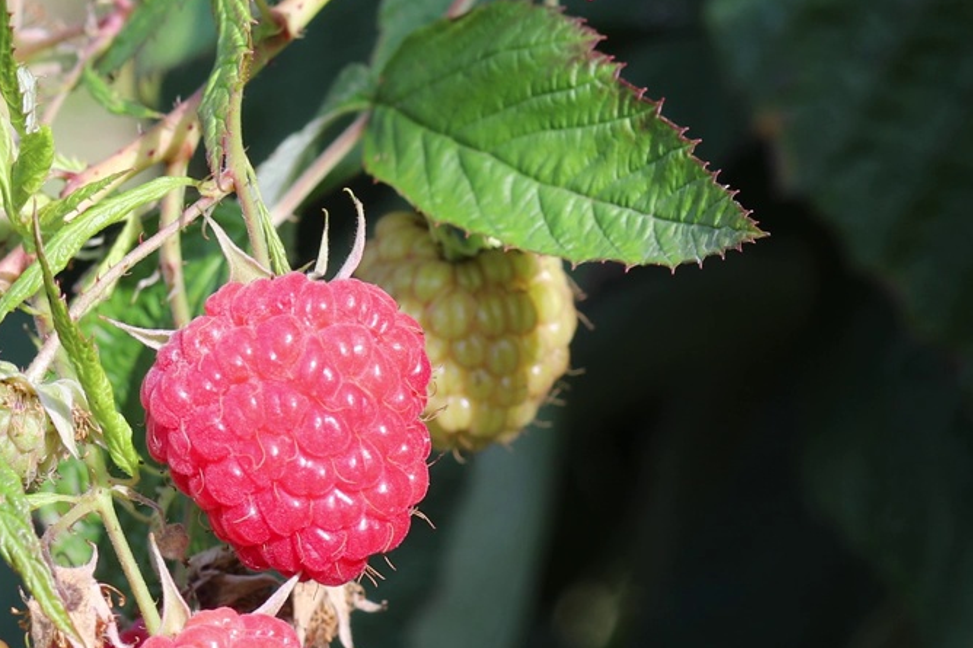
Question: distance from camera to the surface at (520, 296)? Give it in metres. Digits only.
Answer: 0.202

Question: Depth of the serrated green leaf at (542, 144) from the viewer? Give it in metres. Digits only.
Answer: 0.190

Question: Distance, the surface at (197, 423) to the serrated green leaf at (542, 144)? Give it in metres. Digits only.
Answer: 0.035

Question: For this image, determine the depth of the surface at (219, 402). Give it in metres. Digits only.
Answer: 0.175

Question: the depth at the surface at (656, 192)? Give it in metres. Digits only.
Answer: 0.182

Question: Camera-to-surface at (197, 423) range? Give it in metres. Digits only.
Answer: 0.175

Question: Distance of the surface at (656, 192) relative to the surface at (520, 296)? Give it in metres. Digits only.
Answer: 0.022

